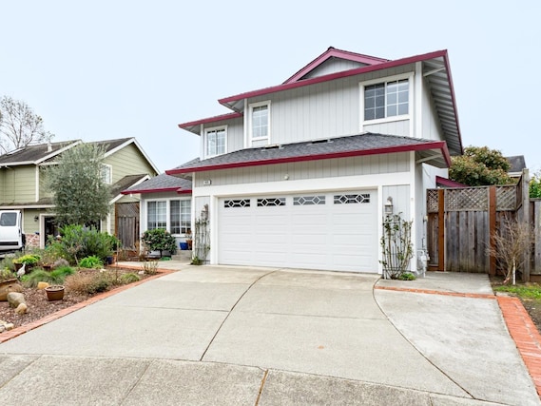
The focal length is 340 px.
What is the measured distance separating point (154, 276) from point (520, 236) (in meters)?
8.29

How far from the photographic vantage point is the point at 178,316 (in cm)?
516

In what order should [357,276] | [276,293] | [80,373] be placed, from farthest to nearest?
[357,276]
[276,293]
[80,373]

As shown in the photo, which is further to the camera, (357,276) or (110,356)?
(357,276)

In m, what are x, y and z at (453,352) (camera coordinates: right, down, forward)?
(2.08, 1.70, 3.80)

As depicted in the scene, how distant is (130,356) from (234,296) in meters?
2.58

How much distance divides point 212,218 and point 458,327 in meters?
7.19

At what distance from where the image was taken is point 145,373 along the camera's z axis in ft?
11.1

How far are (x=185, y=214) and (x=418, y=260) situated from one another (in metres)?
8.64

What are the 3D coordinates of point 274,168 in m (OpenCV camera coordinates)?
(0.11, -0.96, 9.38)

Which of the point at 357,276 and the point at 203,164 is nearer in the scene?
the point at 357,276

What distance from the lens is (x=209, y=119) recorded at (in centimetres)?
1344

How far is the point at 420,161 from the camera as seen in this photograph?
26.6 feet

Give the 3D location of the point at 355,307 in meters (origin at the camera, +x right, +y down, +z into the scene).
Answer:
(1.37, 1.69, 5.40)

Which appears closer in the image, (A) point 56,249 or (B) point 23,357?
(B) point 23,357

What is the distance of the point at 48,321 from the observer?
16.5ft

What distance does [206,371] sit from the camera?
11.1 ft

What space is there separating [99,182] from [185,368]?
12.8 m

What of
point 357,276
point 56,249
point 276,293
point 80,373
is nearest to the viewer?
point 80,373

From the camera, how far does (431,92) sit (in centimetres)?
1051

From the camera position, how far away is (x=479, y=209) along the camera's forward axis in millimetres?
8796

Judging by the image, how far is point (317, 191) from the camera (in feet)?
29.0

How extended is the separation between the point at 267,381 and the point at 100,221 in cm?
1440
